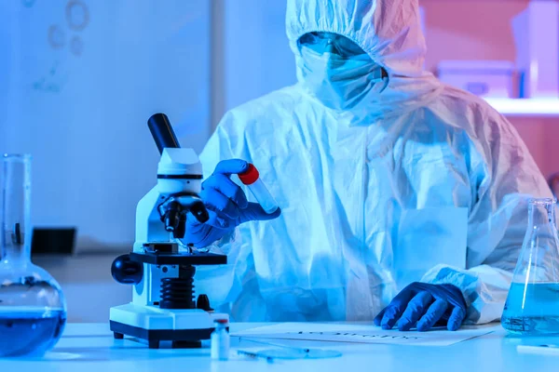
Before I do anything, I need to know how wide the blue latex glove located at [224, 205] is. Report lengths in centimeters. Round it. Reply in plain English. Width-wise, the blue latex glove located at [224, 205] comes in at 10 centimetres.
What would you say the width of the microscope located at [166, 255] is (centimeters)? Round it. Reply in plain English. The microscope located at [166, 255] has a width of 13 centimetres.
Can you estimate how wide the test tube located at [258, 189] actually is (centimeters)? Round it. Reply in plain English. The true width of the test tube located at [258, 189] is 2 centimetres.
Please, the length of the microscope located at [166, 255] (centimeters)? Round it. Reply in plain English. The true length of the microscope located at [166, 255], not its pixel size, is 28 centimetres.
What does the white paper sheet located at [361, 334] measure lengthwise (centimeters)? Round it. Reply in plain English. In the real world, the longest dimension of the white paper sheet located at [361, 334] is about 34 centimetres.
